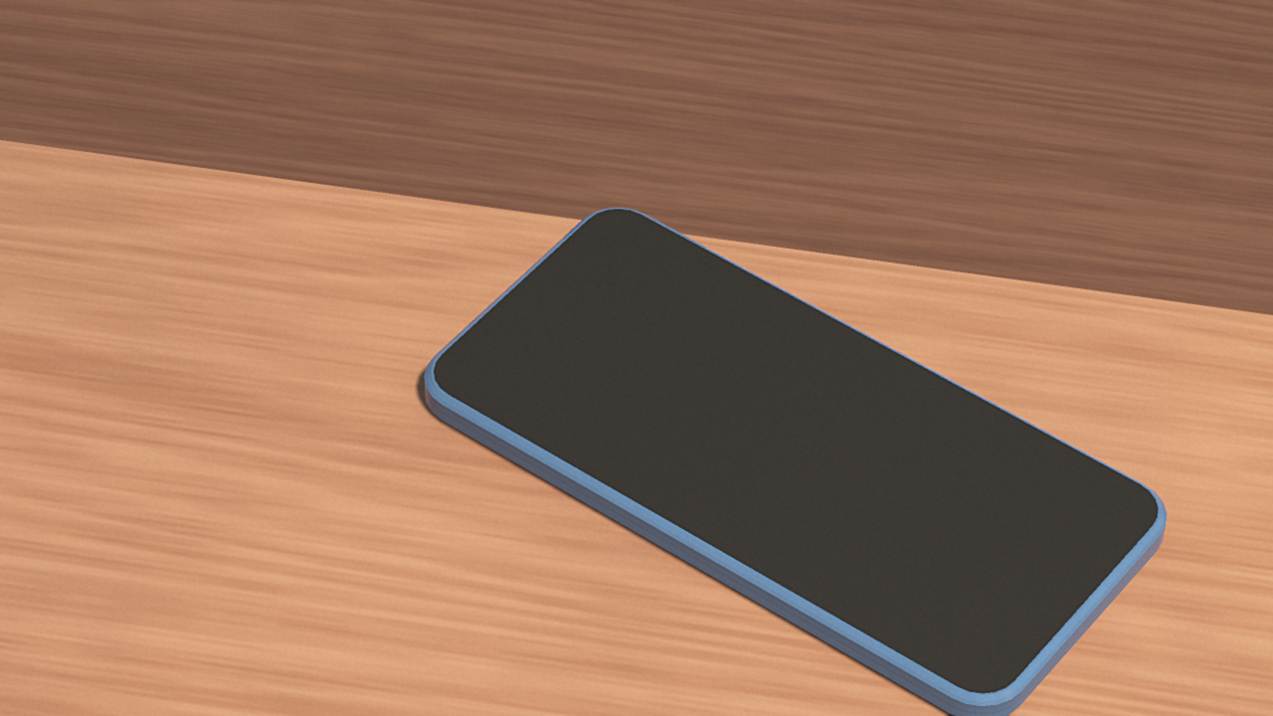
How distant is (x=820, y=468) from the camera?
920mm

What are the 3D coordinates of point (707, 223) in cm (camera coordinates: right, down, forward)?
(3.3, -6.2, 200.7)

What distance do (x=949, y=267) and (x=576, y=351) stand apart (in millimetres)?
1061

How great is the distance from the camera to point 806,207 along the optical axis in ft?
6.612

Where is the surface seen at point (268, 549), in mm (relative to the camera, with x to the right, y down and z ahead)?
(-77, 40, 912)

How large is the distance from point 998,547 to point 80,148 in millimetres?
1180

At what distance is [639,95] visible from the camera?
206.4 centimetres

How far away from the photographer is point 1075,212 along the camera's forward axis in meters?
2.017

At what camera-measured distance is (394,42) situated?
2.086 meters

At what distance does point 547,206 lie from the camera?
2.012 metres

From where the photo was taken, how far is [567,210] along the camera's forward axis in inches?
79.14

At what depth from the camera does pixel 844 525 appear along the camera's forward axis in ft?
2.984

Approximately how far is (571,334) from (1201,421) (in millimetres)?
138

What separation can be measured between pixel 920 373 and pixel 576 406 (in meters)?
0.075

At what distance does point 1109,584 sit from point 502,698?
5.04 inches

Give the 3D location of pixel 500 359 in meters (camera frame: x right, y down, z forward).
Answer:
(-0.029, 0.000, 0.940)

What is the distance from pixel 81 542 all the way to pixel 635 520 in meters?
0.116

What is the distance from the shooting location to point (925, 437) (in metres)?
0.927
